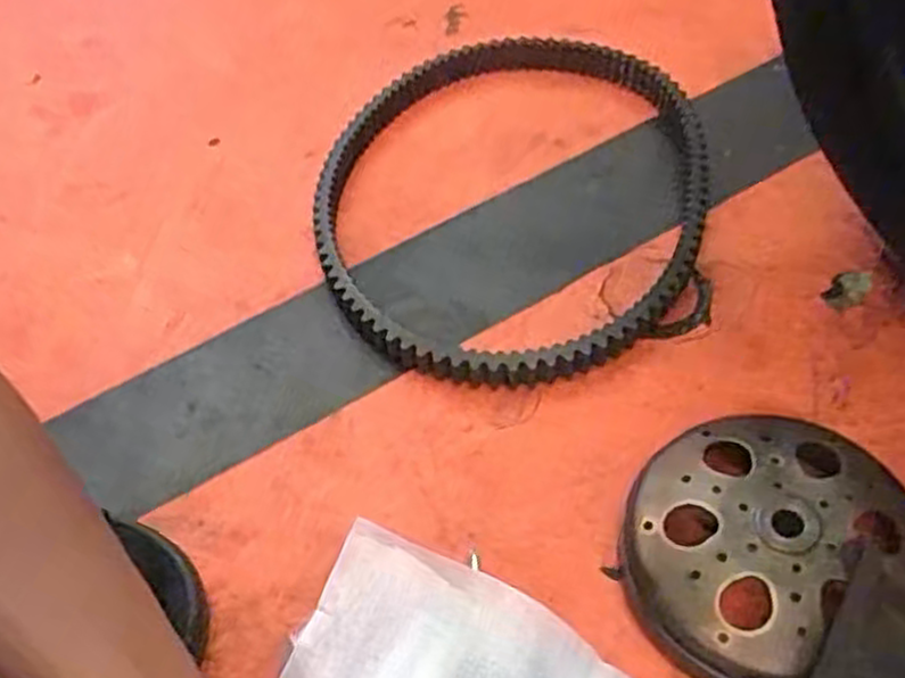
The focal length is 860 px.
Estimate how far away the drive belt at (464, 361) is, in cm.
63.0
